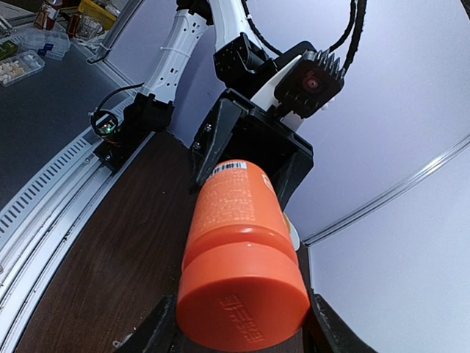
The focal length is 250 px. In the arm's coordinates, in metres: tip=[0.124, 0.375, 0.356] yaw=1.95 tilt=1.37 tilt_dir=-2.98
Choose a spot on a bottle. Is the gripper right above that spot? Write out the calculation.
Bottle: pixel (244, 301)
Going straight down, the gripper lands at: (242, 308)
Gap right in the picture ≈ -0.014 m
Gap up in the picture ≈ -0.005 m, after correcting for the viewing angle (in raw pixels, the point is above the landing spot)
Picture right, in the arm's axes = (cos(yaw), sin(yaw)) = (cos(1.95), sin(1.95)) = (-0.370, 0.929)
Picture up, in the arm's axes = (-sin(yaw), cos(yaw)) = (-0.929, -0.370)
Move = gap right × picture right + gap up × picture up = -0.014 × (-0.370, 0.929) + (-0.005) × (-0.929, -0.370) = (0.010, -0.011) m
Goal = tip + move = (0.124, 0.375) + (0.010, -0.011) = (0.134, 0.364) m
Distance to move = √(0.010² + (-0.011)²) = 0.015 m
Lined up (within 0.02 m)? 0.015 < 0.02, so yes
